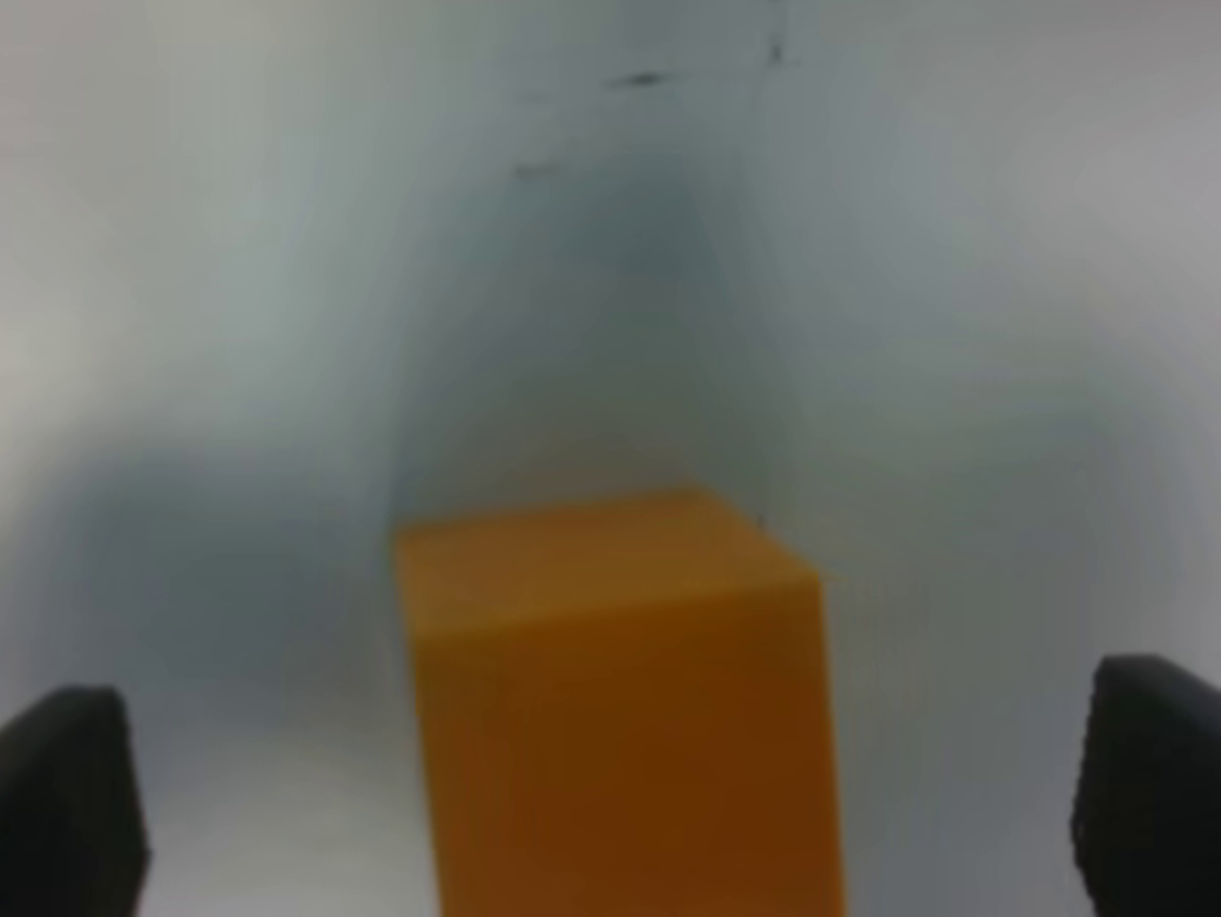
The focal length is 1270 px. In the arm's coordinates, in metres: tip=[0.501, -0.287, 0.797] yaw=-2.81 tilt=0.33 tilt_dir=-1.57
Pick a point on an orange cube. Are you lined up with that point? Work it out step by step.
Orange cube: at (622, 685)
Where the gripper would land: (580, 733)
Offset right in the picture ≈ 0.003 m
Offset up in the picture ≈ 0.006 m
Picture right, in the arm's axes = (cos(yaw), sin(yaw)) = (cos(-2.81), sin(-2.81)) = (-0.946, -0.326)
Picture up, in the arm's axes = (-sin(yaw), cos(yaw)) = (0.326, -0.946)
Move = offset right × picture right + offset up × picture up = 0.003 × (-0.946, -0.326) + 0.006 × (0.326, -0.946) = (-0.001, -0.007) m
New position = tip + move = (0.501, -0.287) + (-0.001, -0.007) = (0.500, -0.294) m
Distance to move = √((-0.001)² + (-0.007)²) = 0.007 m
Lined up (within 0.02 m)? 0.007 < 0.02, so yes
